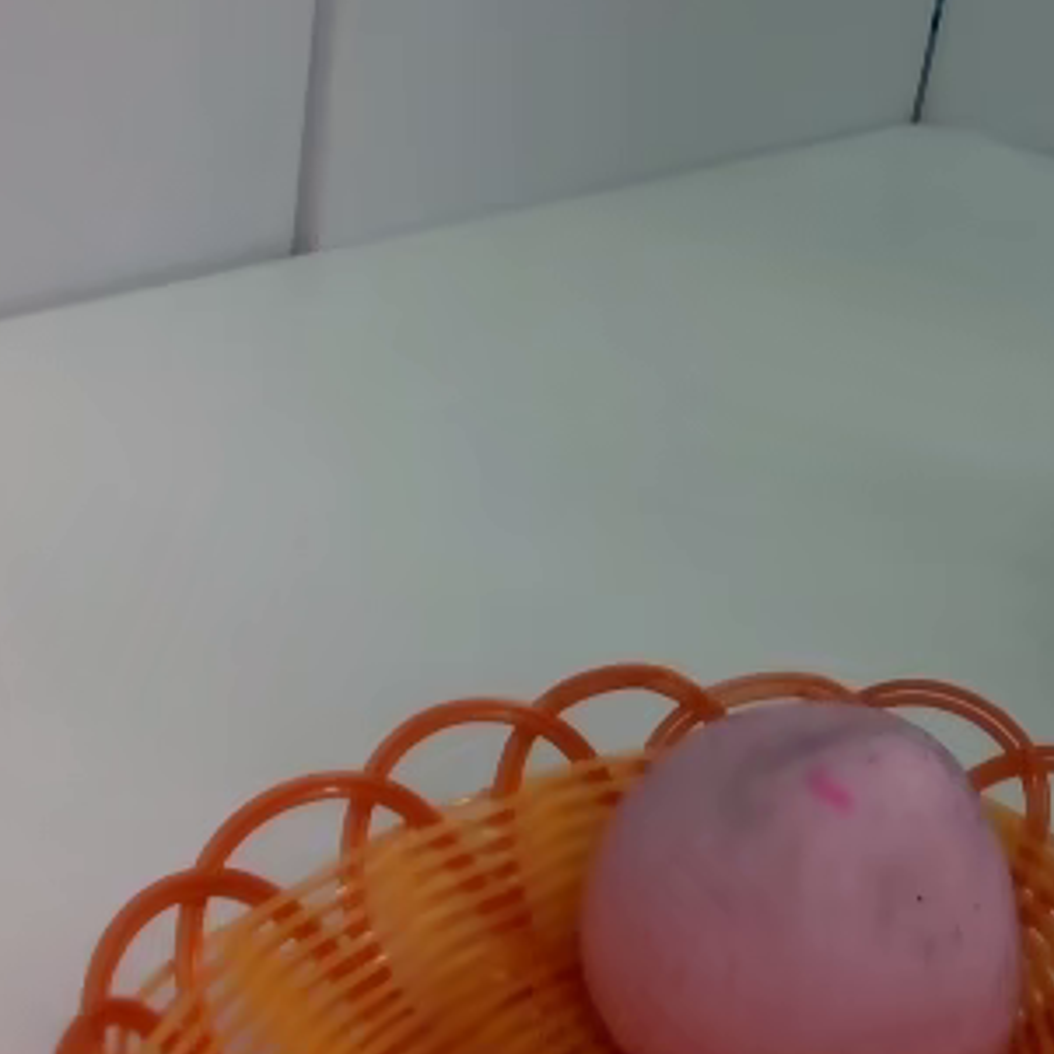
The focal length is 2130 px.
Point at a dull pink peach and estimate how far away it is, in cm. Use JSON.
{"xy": [800, 926], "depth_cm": 28.4}
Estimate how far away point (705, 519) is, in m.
0.501
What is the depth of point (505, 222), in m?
0.694
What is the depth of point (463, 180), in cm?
67.6
